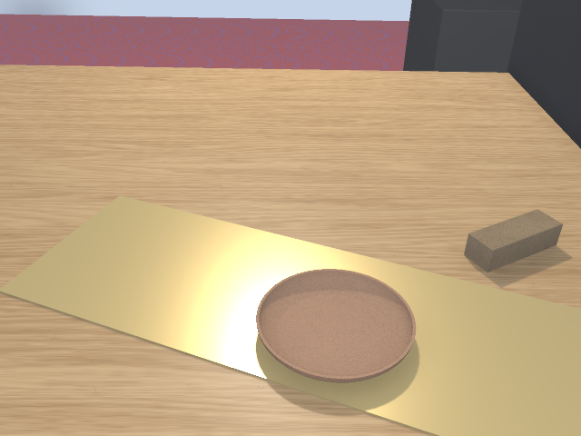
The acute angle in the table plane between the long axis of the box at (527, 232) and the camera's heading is 60 degrees.
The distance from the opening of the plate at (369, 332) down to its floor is 2.1 cm.
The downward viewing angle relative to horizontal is 33 degrees.
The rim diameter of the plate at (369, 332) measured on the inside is 17.8 cm.
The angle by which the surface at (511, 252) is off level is 90 degrees.
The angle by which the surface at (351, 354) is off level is 0 degrees.
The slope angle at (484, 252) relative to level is 89 degrees.
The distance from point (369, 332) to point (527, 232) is 29.1 cm.
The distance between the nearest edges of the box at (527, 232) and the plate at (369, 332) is 15.6 cm.
